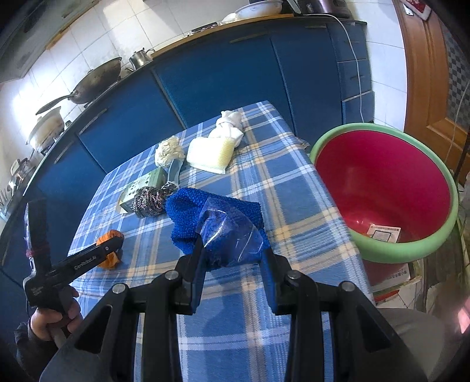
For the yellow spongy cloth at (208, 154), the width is 5.1 centimetres.
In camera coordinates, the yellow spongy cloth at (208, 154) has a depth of 26.2 centimetres.
